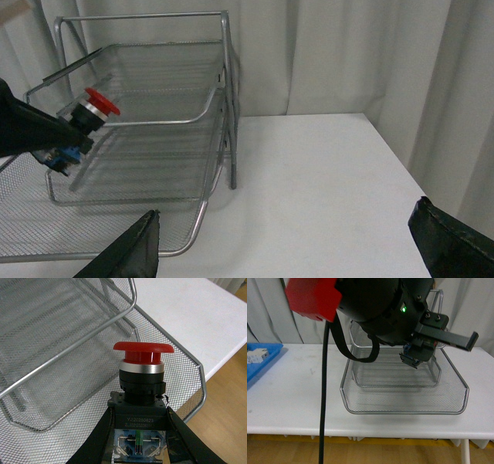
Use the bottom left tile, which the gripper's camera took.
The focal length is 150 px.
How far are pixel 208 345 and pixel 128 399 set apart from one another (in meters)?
0.324

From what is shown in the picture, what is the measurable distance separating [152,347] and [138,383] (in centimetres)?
2.2

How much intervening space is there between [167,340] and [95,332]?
96mm

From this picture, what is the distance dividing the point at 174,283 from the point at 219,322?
16.5 centimetres

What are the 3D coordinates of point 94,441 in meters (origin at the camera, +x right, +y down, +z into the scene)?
(-0.013, 0.031, 0.069)

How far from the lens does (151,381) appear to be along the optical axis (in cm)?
9.1

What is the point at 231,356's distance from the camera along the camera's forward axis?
13.51 inches

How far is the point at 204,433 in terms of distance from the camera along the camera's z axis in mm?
942

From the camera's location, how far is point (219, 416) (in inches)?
38.05

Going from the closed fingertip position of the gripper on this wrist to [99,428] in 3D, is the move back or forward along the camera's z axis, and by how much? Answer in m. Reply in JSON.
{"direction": "back", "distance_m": 0.024}

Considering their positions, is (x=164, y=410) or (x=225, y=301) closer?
(x=164, y=410)

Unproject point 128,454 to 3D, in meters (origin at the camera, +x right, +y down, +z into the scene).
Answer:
(0.004, 0.052, 0.098)

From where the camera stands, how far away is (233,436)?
3.054 ft

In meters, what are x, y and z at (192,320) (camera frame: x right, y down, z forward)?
(0.169, -0.129, 0.374)

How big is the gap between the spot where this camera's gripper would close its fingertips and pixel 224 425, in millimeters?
1095

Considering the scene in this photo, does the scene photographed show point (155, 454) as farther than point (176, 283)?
No

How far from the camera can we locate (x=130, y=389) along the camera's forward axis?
9.4cm

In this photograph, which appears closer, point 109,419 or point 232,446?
point 109,419

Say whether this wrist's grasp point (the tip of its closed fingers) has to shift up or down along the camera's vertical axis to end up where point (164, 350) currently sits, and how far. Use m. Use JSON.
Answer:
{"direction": "up", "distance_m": 0.034}

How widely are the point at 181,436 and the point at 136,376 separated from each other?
0.039 m

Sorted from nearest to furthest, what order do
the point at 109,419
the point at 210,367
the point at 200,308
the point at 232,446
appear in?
the point at 109,419, the point at 210,367, the point at 200,308, the point at 232,446

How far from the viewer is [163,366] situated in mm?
95

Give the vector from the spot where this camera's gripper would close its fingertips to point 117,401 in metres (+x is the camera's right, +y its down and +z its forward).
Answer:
(-0.013, -0.003, -0.002)

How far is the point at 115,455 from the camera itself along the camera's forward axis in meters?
0.099

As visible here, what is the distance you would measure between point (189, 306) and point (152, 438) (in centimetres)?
39.2

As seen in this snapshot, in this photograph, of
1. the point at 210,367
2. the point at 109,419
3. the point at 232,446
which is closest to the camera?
the point at 109,419

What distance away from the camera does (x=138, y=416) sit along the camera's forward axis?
0.092 metres
